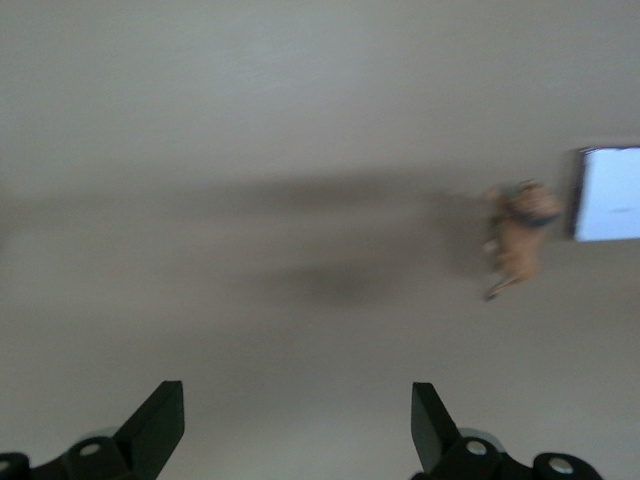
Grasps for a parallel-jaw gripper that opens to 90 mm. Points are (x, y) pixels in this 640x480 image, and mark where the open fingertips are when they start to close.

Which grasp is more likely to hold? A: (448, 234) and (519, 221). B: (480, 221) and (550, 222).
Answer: B

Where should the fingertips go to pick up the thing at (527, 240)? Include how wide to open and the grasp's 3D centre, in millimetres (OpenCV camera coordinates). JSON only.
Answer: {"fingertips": [[476, 228], [550, 231]], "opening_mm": 65, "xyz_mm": [162, -12, 327]}

